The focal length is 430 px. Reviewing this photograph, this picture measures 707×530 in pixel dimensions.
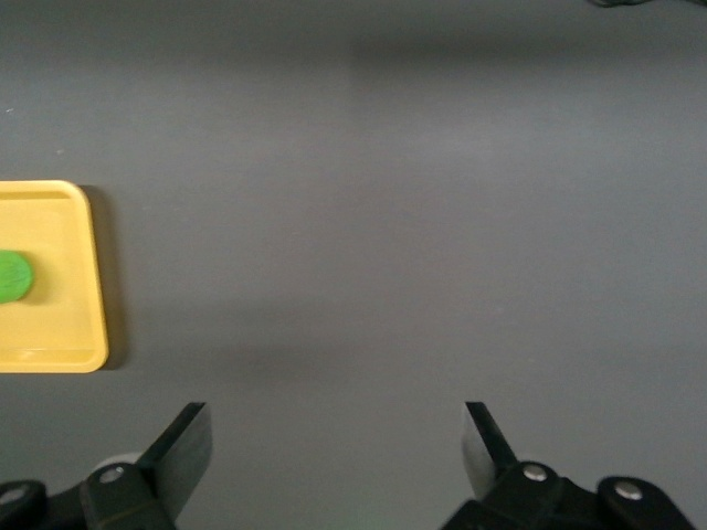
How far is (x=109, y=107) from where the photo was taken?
552 millimetres

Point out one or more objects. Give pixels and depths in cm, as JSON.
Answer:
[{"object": "tray", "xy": [93, 330], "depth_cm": 58.0}, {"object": "apple", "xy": [13, 276], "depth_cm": 57.6}]

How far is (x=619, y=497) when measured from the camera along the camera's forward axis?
93 mm

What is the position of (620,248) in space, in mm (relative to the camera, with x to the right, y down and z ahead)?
(342, -23, 549)

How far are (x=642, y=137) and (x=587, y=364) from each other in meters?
0.302

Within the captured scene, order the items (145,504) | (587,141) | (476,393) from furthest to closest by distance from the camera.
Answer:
(476,393) > (587,141) > (145,504)

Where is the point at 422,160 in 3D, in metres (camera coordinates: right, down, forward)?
(0.084, -0.135, 0.543)

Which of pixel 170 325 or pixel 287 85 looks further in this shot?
pixel 170 325

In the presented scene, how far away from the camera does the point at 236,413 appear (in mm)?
621

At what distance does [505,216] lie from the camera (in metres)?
0.550

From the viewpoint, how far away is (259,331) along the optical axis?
1.956 ft

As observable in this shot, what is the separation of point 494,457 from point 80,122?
0.645 meters

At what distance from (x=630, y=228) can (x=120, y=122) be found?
0.674m

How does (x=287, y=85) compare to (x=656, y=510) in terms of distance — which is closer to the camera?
(x=656, y=510)

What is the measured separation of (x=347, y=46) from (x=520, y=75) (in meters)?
0.215

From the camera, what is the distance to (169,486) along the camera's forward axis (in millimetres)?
118

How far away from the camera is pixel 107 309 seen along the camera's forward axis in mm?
603

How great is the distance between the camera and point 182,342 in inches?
23.84
